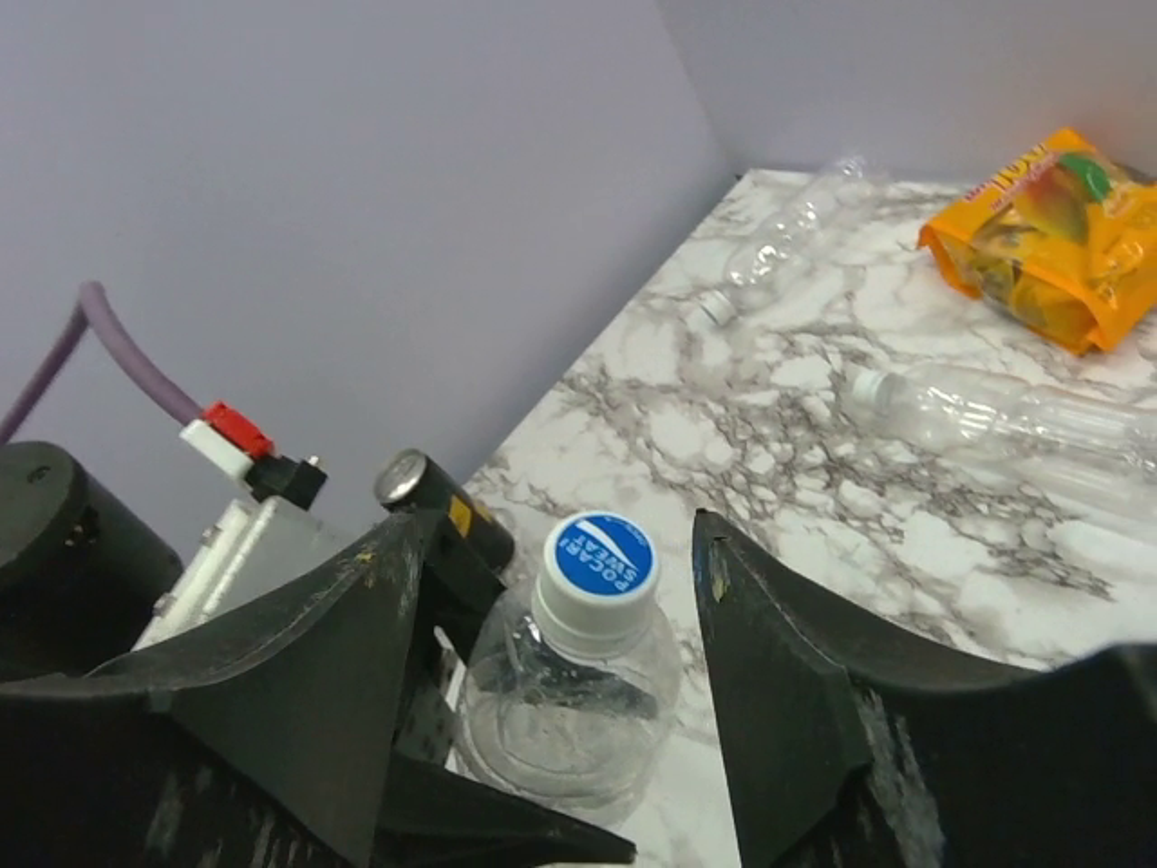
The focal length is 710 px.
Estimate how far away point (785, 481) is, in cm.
57.3
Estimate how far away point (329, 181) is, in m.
0.63
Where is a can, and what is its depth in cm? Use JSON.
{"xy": [411, 483], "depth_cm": 57.8}
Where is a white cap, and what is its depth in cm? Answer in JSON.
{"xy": [592, 601], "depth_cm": 16.5}
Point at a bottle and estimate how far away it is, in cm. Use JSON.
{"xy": [568, 695], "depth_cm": 19.4}
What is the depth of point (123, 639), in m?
0.22
